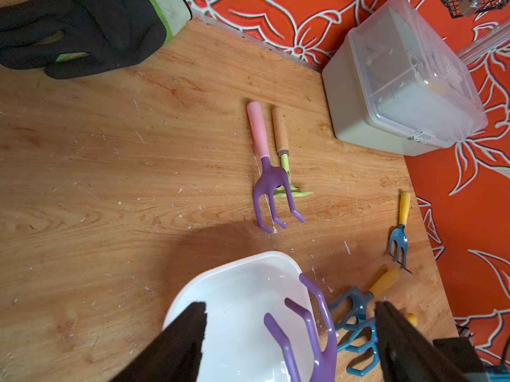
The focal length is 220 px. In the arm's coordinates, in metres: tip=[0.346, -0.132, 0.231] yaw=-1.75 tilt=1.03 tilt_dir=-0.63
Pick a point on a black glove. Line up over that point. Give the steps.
Black glove: at (112, 31)
Going straight down, the gripper lands at: (180, 297)
Gap right in the image ≈ -0.137 m
Gap up in the image ≈ 0.284 m
Image right, in the arm's axes = (cos(yaw), sin(yaw)) = (cos(-1.75), sin(-1.75)) = (-0.178, -0.984)
Image up, in the arm's axes = (-sin(yaw), cos(yaw)) = (0.984, -0.178)
Move = gap right × image right + gap up × image up = -0.137 × (-0.178, -0.984) + 0.284 × (0.984, -0.178) = (0.304, 0.084) m
Goal = tip + move = (0.346, -0.132) + (0.304, 0.084) = (0.650, -0.048) m
Length of the move = √(0.304² + 0.084²) = 0.315 m
Already lined up (within 0.02 m)? 0.315 ≥ 0.02, so no
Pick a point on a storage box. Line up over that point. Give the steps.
Storage box: at (404, 101)
Going straight down, the gripper lands at: (180, 297)
Gap right in the image ≈ 0.305 m
Gap up in the image ≈ 0.315 m
Image right, in the arm's axes = (cos(yaw), sin(yaw)) = (cos(-1.75), sin(-1.75)) = (-0.178, -0.984)
Image up, in the arm's axes = (-sin(yaw), cos(yaw)) = (0.984, -0.178)
Move = gap right × image right + gap up × image up = 0.305 × (-0.178, -0.984) + 0.315 × (0.984, -0.178) = (0.256, -0.356) m
Goal = tip + move = (0.346, -0.132) + (0.256, -0.356) = (0.602, -0.488) m
Length of the move = √(0.256² + (-0.356)²) = 0.438 m
Already lined up (within 0.02 m)? 0.438 ≥ 0.02, so no
